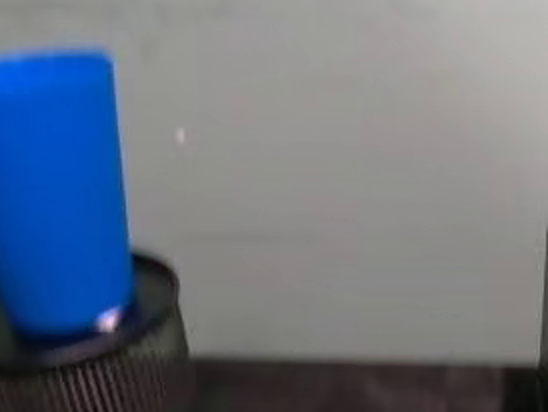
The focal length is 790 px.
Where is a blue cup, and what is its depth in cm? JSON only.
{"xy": [19, 129], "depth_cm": 22.2}
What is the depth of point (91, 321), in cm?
26.3
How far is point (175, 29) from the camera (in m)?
0.602
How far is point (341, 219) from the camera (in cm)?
66.0
